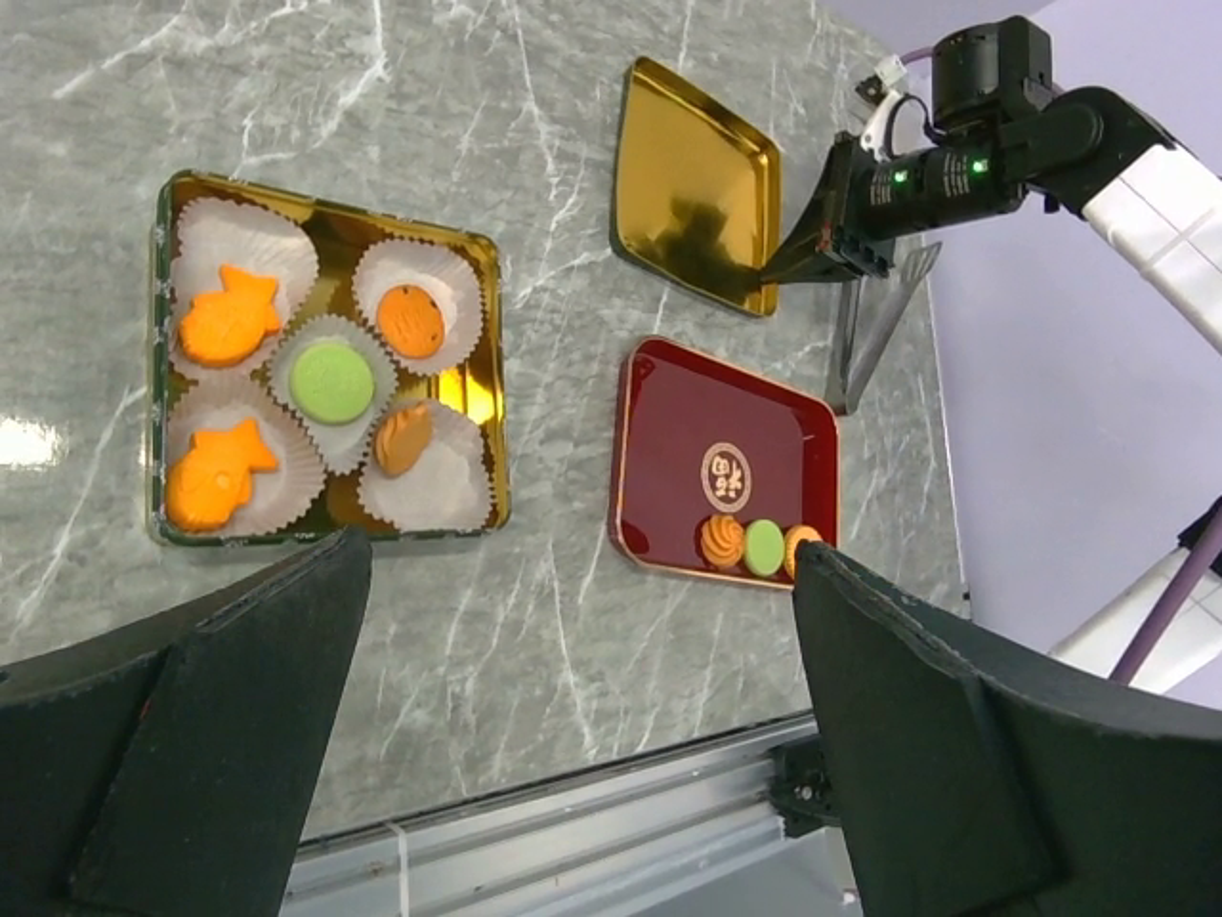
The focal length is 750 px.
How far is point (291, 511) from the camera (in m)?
0.366
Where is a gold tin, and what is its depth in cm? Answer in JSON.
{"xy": [697, 172], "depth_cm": 62.3}
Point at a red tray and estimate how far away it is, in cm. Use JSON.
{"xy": [697, 419], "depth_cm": 57.9}
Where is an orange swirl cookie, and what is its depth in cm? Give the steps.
Location: (722, 543)
Opposite edges: (722, 514), (722, 568)
Span in pixels = 568 − 514 = 54 px
Actual span ≈ 4.0 cm
Distance = focal length × actual span / span in pixels = 750 × 4.0 / 54 = 55.6 cm
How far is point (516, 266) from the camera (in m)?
0.500
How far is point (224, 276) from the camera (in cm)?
37.3
